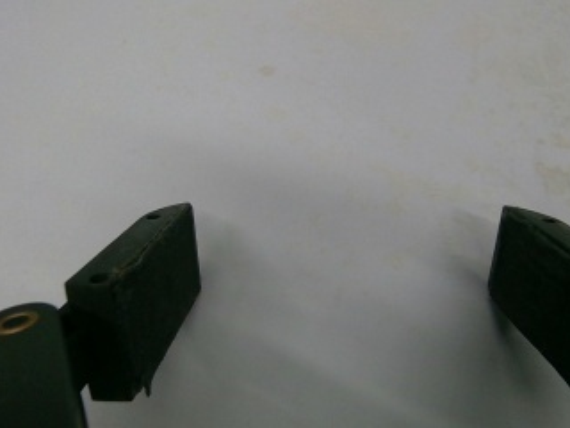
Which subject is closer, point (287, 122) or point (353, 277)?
point (353, 277)

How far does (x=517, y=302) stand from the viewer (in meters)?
0.083

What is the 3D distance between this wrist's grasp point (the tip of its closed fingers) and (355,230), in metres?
0.013

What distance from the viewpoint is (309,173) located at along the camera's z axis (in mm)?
132

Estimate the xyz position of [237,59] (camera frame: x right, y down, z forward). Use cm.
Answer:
(-1.8, -6.0, 15.2)

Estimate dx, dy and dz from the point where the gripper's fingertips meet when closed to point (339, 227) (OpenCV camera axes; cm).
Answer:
(0.1, -0.2, 1.3)

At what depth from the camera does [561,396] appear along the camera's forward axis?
8.5 cm

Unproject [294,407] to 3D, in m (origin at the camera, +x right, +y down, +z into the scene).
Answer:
(0.003, 0.051, 0.103)

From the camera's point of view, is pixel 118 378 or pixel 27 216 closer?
pixel 118 378

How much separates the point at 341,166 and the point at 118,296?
0.088m

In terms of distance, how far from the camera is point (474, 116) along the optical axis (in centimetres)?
13.8

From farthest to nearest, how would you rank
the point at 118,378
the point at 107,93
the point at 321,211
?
the point at 107,93 → the point at 321,211 → the point at 118,378

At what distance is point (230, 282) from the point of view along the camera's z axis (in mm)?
118

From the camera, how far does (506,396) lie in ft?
0.333

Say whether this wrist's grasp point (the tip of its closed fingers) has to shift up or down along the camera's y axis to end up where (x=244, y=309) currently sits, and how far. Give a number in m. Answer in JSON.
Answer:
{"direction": "down", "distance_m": 0.021}

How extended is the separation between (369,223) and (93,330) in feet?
0.278

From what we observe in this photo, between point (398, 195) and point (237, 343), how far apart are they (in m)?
0.069

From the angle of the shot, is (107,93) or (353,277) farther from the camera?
(107,93)

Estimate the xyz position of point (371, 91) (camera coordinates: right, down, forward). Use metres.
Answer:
(0.033, -0.046, 0.144)

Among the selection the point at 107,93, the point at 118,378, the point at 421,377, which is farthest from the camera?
the point at 107,93

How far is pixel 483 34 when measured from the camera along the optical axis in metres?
0.153

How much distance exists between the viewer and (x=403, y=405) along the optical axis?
102 mm

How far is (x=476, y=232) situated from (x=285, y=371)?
0.074m

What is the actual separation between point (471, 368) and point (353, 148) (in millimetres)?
78

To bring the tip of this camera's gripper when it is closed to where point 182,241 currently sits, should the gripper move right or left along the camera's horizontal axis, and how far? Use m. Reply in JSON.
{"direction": "left", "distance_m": 0.040}

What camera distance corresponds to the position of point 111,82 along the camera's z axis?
0.494 feet

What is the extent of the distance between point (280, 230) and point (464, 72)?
0.096 m
